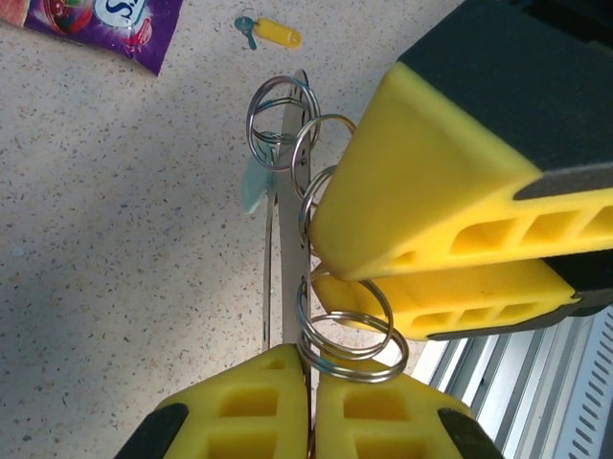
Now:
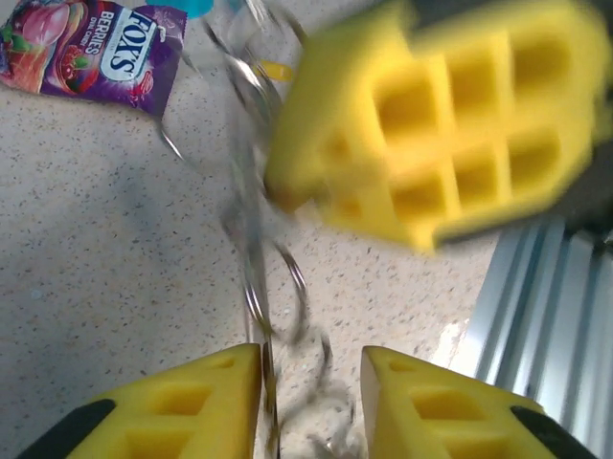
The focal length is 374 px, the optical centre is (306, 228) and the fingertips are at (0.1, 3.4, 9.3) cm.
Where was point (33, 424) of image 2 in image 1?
[14, 381]
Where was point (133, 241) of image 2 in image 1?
[122, 205]
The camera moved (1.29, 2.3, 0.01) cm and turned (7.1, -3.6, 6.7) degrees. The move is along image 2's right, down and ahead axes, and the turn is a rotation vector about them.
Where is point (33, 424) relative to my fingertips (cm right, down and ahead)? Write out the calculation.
In image 1: (14, 381)
Lens distortion: small
Corrected for the turn = (14, 381) rotated by (-7.1, 3.6, -6.7) degrees = (55, 463)
Disparity in y = 463 - 424 = 39 px
Pixels from centre = 463 - 228 = 235 px
Depth = (focal length × move down - pixels from centre × move ahead) / disparity = (374 × 2.3 - 235 × 0.01) / 39 = (860.2 - 2.35) / 39 = 857.85 / 39 = 22.0 cm
Right of the camera ≈ -16.3 cm
Down from the camera ≈ 11.6 cm
Offset = (right, down, depth) - fingertips = (-16.3, 11.6, 22.0) - (0.1, 3.4, 9.3) = (-16.4, 8.2, 12.7) cm
Between the fingers? no
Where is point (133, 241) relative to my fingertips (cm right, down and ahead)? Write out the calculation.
In image 1: (122, 205)
Lens distortion: small
Corrected for the turn = (122, 205) rotated by (-7.1, 3.6, -6.7) degrees = (151, 271)
Disparity in y = 271 - 241 = 30 px
Pixels from centre = 271 - 228 = 43 px
Depth = (focal length × move down - pixels from centre × move ahead) / disparity = (374 × 2.3 - 43 × 0.01) / 30 = (860.2 - 0.43) / 30 = 859.77 / 30 = 28.7 cm
Right of the camera = (x - centre x) × depth / focal length = (133 - 306) × 28.7 / 374 = -13.3 cm
Down from the camera = (y - centre y) × depth / focal length = (241 - 228) × 28.7 / 374 = 1.0 cm
Offset = (right, down, depth) - fingertips = (-13.3, 1.0, 28.7) - (0.1, 3.4, 9.3) = (-13.4, -2.4, 19.4) cm
Between the fingers? no
